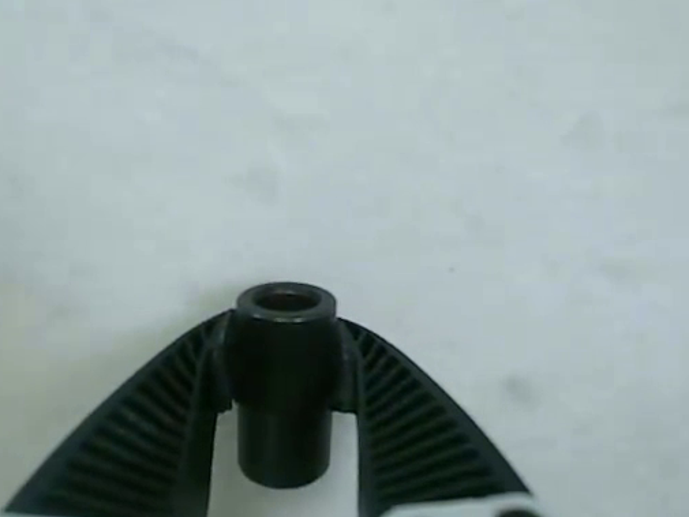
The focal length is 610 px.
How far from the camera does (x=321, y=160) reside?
0.14 meters

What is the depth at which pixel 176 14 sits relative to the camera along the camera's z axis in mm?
132

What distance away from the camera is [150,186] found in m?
0.14

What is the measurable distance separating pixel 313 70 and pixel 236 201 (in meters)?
0.03

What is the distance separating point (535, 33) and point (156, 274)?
9.9cm

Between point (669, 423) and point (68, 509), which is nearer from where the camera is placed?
point (68, 509)

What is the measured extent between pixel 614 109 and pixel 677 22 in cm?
2.3

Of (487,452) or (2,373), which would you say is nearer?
(487,452)

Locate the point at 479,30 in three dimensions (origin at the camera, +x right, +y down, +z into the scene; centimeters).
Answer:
(2.9, -4.9, 13.5)

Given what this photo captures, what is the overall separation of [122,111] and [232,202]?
3.1 cm

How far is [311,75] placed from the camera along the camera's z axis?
134mm

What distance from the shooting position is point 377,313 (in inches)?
5.50

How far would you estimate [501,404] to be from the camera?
0.467 feet

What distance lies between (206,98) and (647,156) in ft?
0.32

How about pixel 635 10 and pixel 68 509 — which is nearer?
pixel 68 509

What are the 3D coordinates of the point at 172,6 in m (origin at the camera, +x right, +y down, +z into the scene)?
(-0.037, -0.054, 0.132)

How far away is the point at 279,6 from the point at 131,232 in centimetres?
5.9

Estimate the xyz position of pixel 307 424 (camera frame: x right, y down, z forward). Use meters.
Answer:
(-0.007, 0.032, 0.118)

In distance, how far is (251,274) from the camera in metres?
0.14

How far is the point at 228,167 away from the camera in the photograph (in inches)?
5.33

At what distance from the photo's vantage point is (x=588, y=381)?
0.467ft
